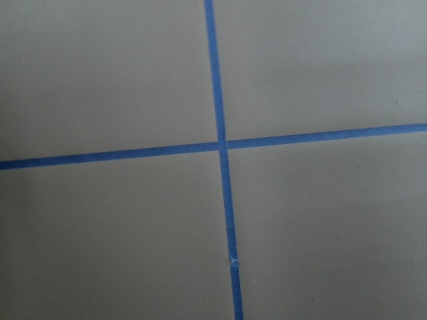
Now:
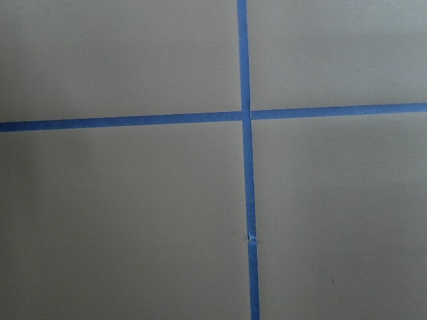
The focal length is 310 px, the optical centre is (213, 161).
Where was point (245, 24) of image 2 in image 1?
[217, 61]
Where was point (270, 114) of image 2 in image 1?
[245, 143]
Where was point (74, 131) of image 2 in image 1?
[62, 167]
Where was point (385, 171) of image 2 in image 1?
[356, 192]
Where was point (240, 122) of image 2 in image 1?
[217, 152]
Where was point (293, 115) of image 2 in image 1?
[266, 143]
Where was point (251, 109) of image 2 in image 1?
[227, 139]
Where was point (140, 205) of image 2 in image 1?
[126, 234]
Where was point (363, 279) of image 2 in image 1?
[342, 295]
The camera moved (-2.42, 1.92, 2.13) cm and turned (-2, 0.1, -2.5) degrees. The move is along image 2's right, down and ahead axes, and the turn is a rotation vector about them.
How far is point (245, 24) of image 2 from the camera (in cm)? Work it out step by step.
In image 1: (217, 61)
Lens distortion: small
Without the rotation = (217, 61) rotated by (2, -0.1, 2.5) degrees = (221, 49)
Parallax in y = 49 − 24 = 25 px
Pixels from centre = 49 − 161 = -112 px
Depth = (focal length × move down − pixels from centre × move ahead) / parallax = (310 × 1.92 − (-112) × 2.13) / 25 = (595.2 − (-238.56)) / 25 = 833.76 / 25 = 33.4 cm
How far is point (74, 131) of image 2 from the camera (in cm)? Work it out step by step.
In image 1: (62, 167)
Lens distortion: small
Without the rotation = (62, 167) rotated by (2, -0.1, 2.5) degrees = (61, 150)
Parallax in y = 150 − 131 = 19 px
Pixels from centre = 150 − 161 = -11 px
Depth = (focal length × move down − pixels from centre × move ahead) / parallax = (310 × 1.92 − (-11) × 2.13) / 19 = (595.2 − (-23.43)) / 19 = 618.63 / 19 = 32.6 cm
